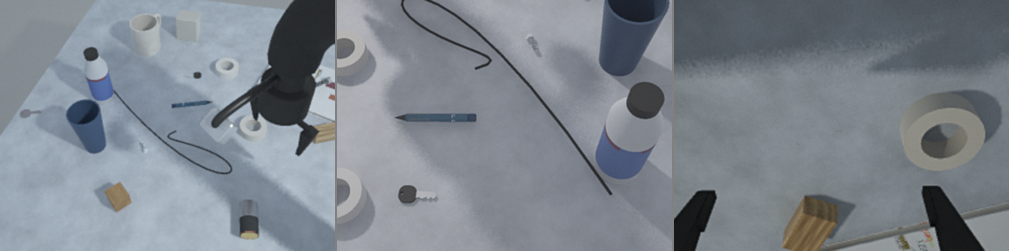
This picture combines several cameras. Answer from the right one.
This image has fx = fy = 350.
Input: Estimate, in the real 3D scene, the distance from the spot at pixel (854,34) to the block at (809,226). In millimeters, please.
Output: My estimate is 167 mm.
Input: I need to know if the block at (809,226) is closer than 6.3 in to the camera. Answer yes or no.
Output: no
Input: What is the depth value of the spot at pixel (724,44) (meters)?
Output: 0.221 m from the camera.
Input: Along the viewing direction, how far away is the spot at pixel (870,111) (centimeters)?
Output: I'd estimate 25.1 cm.
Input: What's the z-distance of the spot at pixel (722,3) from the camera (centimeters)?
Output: Its depth is about 20.6 cm.
